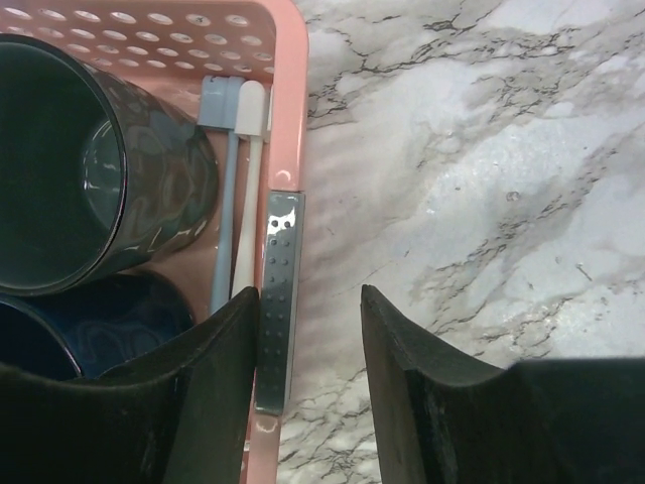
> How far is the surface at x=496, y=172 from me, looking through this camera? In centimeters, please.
It's about 19.9 centimeters away.
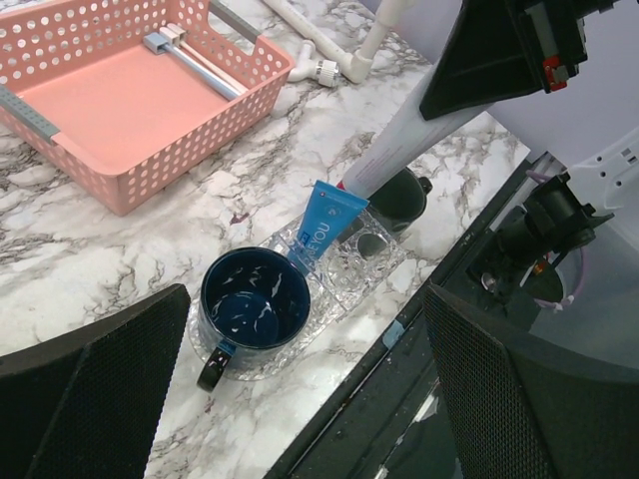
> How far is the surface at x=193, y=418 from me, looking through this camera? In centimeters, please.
It's about 33.6 centimeters away.
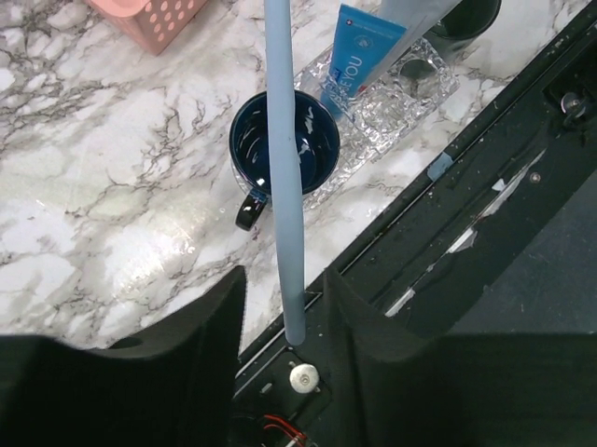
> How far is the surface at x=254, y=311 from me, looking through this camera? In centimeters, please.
It's about 37.1 centimeters away.
